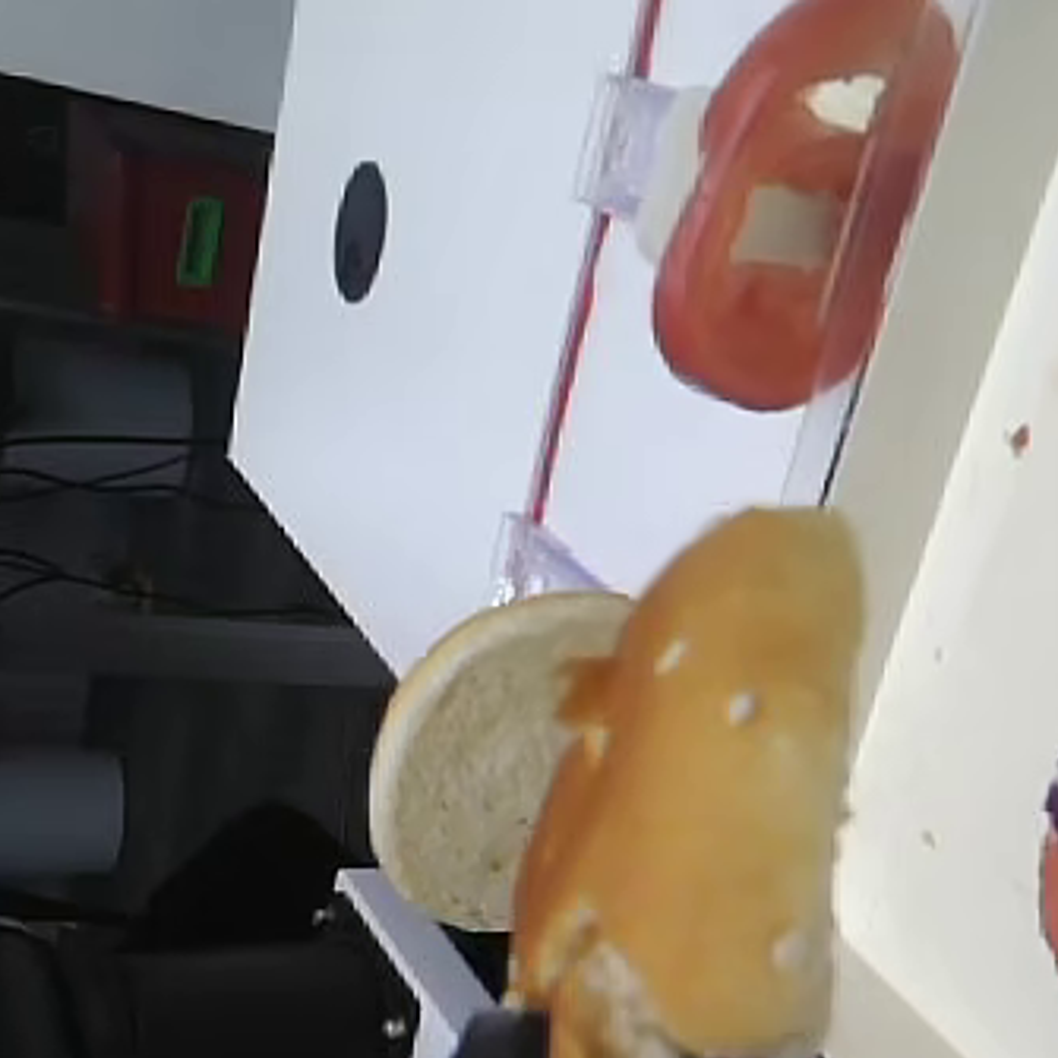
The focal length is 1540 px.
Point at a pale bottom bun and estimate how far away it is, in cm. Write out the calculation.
Pixel: (472, 743)
Edges: (414, 903), (530, 599)
Apparent span = sqrt((530 - 414)**2 + (903 - 599)**2) = 325 px
Physical span ~ 8.0 cm
Distance from the camera = focal length * physical span / apparent span = 1540 * 8.0 / 325 = 37.9 cm
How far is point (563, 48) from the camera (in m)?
0.503
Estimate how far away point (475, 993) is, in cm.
51.2
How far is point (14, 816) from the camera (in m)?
3.378
